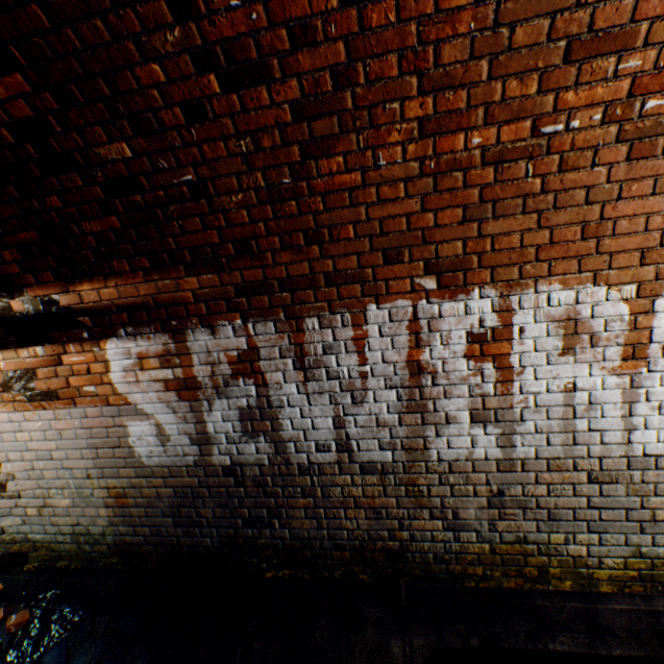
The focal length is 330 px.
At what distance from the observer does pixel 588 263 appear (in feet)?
6.28

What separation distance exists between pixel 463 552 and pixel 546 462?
91 cm

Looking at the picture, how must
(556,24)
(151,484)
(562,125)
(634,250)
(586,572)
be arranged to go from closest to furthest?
(556,24), (562,125), (634,250), (586,572), (151,484)

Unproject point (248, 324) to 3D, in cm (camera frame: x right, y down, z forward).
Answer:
(-58, -5, 233)

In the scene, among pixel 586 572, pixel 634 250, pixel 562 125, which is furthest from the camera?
pixel 586 572

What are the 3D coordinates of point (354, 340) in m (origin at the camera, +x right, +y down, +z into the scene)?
(0.15, 0.06, 2.25)

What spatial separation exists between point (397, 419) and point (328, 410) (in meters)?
0.49

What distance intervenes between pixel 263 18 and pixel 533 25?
45.1 inches

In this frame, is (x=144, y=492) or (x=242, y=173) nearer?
(x=242, y=173)

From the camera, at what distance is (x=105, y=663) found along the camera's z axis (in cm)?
260

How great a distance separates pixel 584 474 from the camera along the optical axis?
2.19 m

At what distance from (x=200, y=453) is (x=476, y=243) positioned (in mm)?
2503

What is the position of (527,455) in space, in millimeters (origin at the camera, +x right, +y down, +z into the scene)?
(1308, 823, 2229)

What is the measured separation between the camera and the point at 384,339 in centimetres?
222

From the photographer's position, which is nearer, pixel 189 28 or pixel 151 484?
pixel 189 28

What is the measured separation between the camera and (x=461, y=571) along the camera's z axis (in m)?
2.47

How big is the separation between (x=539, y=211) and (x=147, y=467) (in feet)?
11.0

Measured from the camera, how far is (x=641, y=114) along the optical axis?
62.4 inches

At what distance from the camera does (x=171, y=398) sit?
2584 millimetres

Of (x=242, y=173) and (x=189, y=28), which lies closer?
(x=189, y=28)

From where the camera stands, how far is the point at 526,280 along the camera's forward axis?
1.99 meters

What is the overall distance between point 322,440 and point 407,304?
3.80 feet

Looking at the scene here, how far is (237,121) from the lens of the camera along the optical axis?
5.69ft
